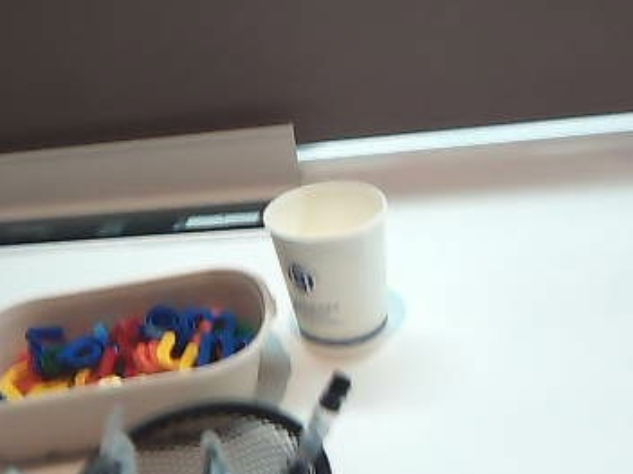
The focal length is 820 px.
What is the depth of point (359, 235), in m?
0.448
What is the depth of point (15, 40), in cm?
79.2
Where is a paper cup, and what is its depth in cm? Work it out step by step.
Position in the image: (323, 240)
Opposite edges: (325, 182), (325, 341)
Apparent size = 341 − 182 = 159 px
Real size ≈ 9.5 cm
Distance from the camera = focal length × real size ÷ apparent size = 820 × 9.5 ÷ 159 = 49.0 cm
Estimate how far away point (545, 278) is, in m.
0.526
